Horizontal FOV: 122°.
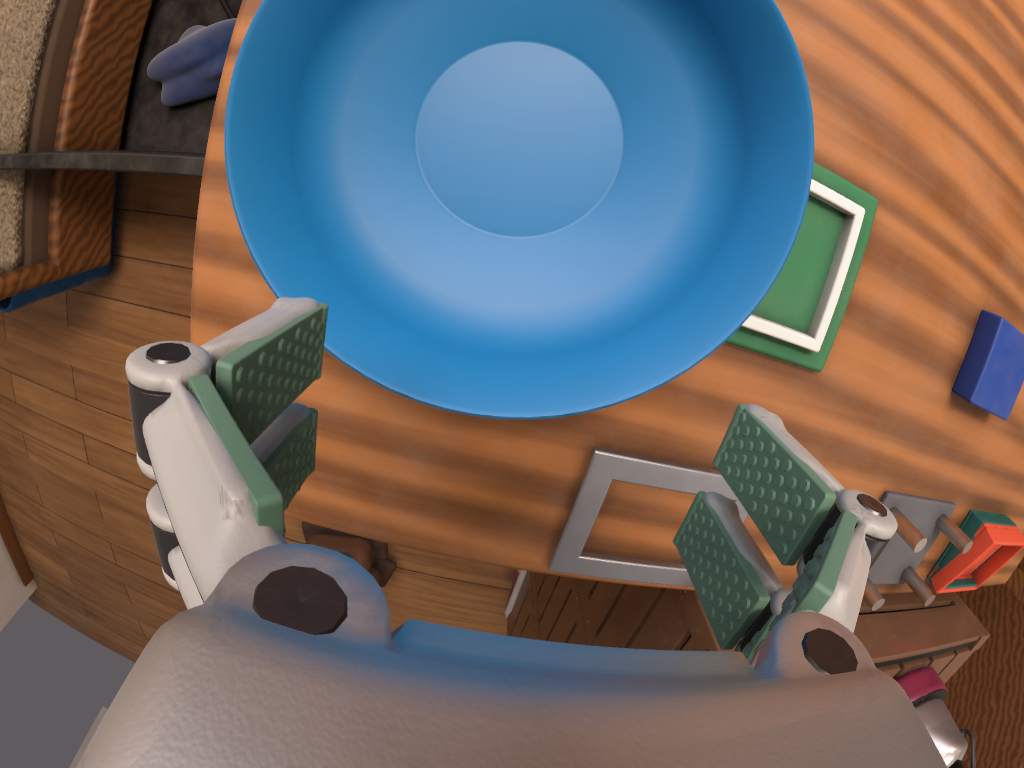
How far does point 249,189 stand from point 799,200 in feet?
0.803

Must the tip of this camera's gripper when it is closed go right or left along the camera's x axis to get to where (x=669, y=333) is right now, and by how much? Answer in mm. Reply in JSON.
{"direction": "right", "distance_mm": 73}

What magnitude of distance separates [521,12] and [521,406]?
206 mm

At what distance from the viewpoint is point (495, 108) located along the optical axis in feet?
0.746

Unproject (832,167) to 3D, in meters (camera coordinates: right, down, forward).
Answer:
(0.206, -0.139, 0.240)

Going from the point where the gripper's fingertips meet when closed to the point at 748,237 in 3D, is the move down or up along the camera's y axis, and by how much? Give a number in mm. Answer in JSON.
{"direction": "up", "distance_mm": 85}

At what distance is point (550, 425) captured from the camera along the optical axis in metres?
0.306

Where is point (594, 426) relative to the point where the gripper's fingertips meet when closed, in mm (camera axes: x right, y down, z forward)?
(51, 12, 178)

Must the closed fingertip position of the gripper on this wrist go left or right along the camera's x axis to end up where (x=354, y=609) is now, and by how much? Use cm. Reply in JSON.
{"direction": "left", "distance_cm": 1.6}

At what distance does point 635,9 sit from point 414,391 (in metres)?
0.226

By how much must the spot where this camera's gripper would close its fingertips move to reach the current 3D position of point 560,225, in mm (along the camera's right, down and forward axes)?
(24, -102, 124)

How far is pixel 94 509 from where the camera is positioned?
132.2 cm

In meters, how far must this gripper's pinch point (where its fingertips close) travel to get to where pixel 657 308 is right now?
0.139

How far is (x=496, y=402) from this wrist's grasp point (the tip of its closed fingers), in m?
0.089

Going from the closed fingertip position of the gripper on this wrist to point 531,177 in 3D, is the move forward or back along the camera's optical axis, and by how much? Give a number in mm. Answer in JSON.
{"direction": "forward", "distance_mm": 114}

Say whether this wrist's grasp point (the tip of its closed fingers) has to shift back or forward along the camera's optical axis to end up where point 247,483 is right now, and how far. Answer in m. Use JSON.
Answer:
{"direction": "back", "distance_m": 0.080}

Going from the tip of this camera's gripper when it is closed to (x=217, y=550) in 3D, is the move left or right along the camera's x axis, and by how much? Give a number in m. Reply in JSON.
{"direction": "left", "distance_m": 0.034}

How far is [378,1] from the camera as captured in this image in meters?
0.182

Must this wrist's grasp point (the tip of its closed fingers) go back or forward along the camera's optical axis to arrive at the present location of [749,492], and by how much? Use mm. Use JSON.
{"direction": "back", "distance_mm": 19}

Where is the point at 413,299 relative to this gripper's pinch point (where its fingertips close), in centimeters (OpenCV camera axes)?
(-5.4, -5.9, 11.7)
